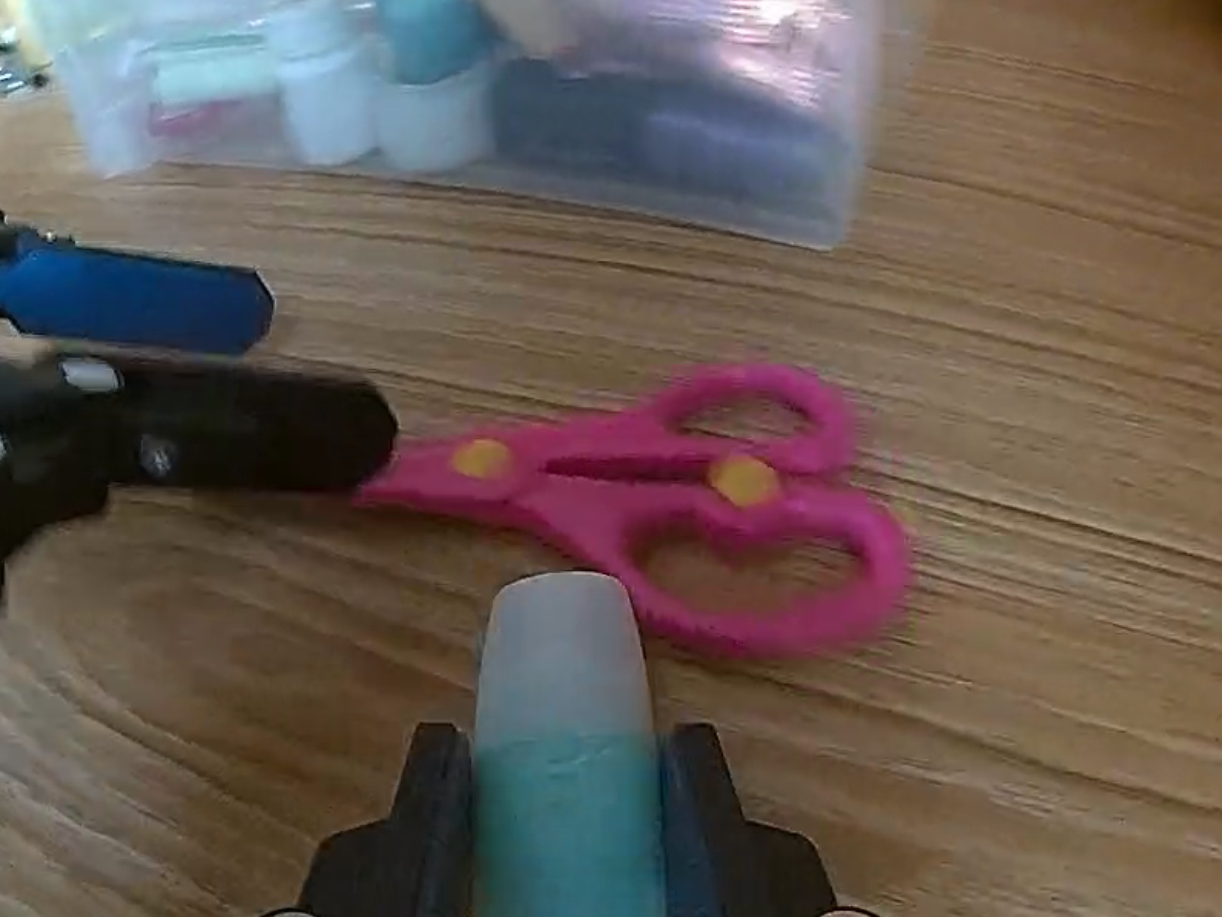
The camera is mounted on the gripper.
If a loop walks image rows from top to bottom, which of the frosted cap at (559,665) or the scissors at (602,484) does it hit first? The scissors.
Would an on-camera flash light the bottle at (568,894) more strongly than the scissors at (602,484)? Yes.
